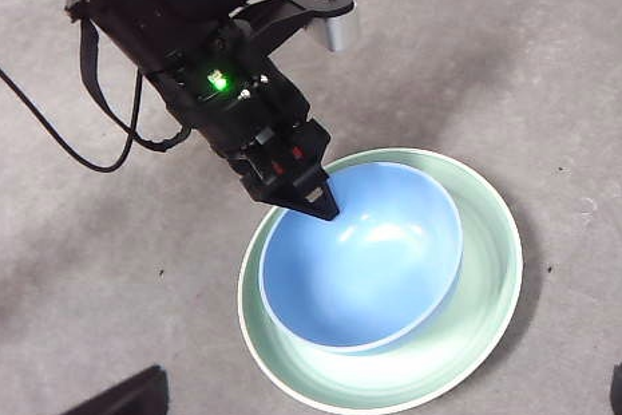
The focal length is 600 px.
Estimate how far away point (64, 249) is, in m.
0.52
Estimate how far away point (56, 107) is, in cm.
61.1
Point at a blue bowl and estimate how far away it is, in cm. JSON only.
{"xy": [349, 281], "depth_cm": 43.0}
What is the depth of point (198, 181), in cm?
51.8
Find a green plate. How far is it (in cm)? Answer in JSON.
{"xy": [392, 380], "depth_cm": 39.8}
